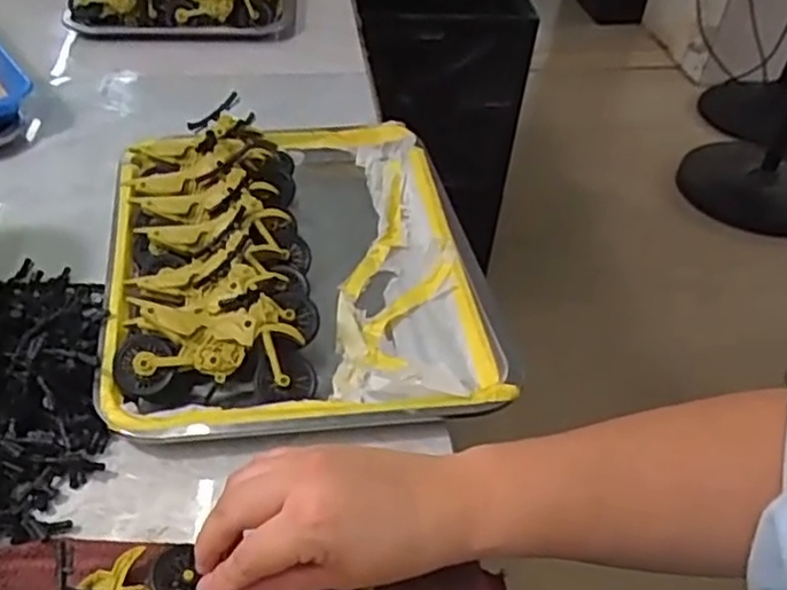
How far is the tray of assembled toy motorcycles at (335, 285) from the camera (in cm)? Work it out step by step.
Edge pixels: (96, 388), (519, 388)
Physical size ≈ 30.6 cm
Size in pixels = 519 - 96 = 423 px
Focal length ≈ 770 px
Depth = focal length * physical size / size in pixels = 770 * 30.6 / 423 = 55.7 cm
